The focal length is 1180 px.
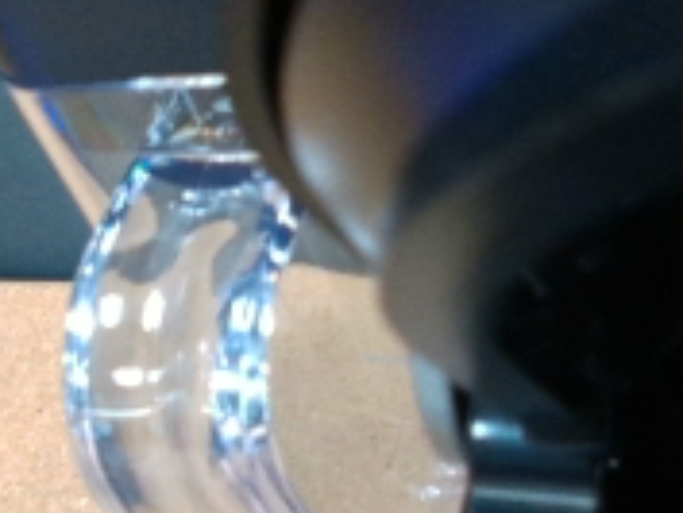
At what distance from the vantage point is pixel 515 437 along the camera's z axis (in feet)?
0.313

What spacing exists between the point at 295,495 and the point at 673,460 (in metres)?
0.058

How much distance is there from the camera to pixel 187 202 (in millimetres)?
158

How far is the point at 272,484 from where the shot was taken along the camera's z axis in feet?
0.499

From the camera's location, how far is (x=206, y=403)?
150mm

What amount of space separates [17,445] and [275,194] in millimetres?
394

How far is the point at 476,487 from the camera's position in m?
0.096

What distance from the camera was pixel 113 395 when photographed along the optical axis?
0.153 m

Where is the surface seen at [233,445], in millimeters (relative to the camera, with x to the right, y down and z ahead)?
(-14, 24, 150)

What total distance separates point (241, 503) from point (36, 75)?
0.063 meters

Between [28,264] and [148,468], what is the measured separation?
46.0 centimetres

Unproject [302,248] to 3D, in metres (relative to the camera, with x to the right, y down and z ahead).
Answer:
(-0.005, -0.001, 0.154)

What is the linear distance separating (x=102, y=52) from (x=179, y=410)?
4.7cm

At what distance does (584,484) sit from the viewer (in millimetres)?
92

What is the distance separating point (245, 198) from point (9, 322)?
1.452ft

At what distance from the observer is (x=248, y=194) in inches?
6.12

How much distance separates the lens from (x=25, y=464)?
50.6cm

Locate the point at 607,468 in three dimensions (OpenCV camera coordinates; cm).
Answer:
(2.1, 1.7, 9.4)
